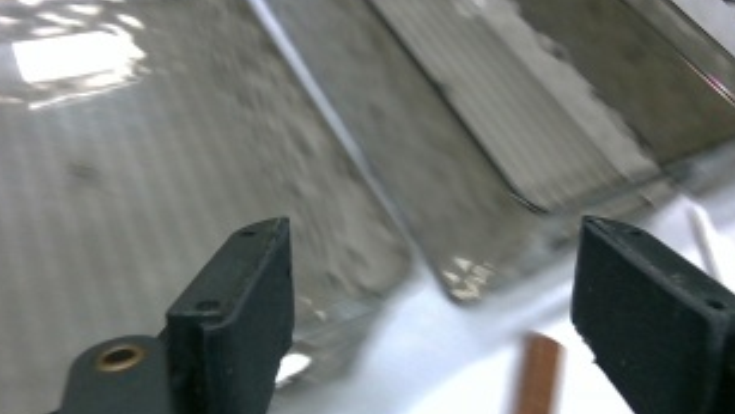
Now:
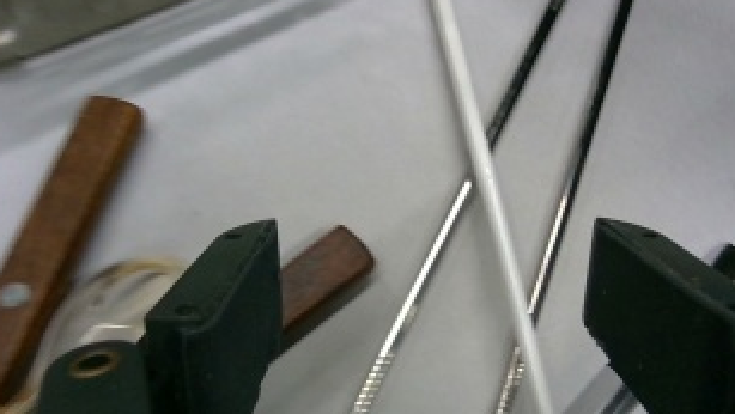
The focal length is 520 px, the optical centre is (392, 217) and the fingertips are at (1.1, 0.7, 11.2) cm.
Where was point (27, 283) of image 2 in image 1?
out of view
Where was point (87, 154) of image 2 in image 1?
[540, 379]
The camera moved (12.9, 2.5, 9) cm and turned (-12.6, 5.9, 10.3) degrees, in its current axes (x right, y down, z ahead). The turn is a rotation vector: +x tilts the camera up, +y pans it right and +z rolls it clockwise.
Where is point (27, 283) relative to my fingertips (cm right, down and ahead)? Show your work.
Same point in image 1: out of view, so can't triangulate
Estimated depth ≈ 12.2 cm
Right of the camera = (x - centre x) * depth / focal length = (27 - 392) * 12.2 / 520 = -8.6 cm
Down from the camera = (y - centre y) * depth / focal length = (283 - 217) * 12.2 / 520 = 1.5 cm
Offset = (right, down, depth) - fingertips = (-8.6, 1.5, 12.2) - (1.1, 0.7, 11.2) = (-9.7, 0.8, 1.0) cm
Would the fingertips close on that exact spot? no
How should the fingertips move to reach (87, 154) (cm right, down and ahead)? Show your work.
Same point in image 1: (540, 379)
Lens distortion: small
Corrected for the turn = (540, 379) rotated by (12.6, -5.9, -10.3) degrees = (494, 236)
Disparity in x = 494 - 87 = 407 px
Pixels from centre = 494 - 392 = 102 px
Depth = (focal length * move right - pixels from centre * move ahead) / disparity = (520 * 12.9 - 102 * 9) / 407 = (6708 - 918) / 407 = 5790 / 407 = 14.2 cm
Right of the camera = (x - centre x) * depth / focal length = (87 - 392) * 14.2 / 520 = -8.3 cm
Down from the camera = (y - centre y) * depth / focal length = (154 - 217) * 14.2 / 520 = -1.7 cm
Offset = (right, down, depth) - fingertips = (-8.3, -1.7, 14.2) - (1.1, 0.7, 11.2) = (-9.4, -2.4, 3.0) cm
Would the fingertips close on that exact spot? no
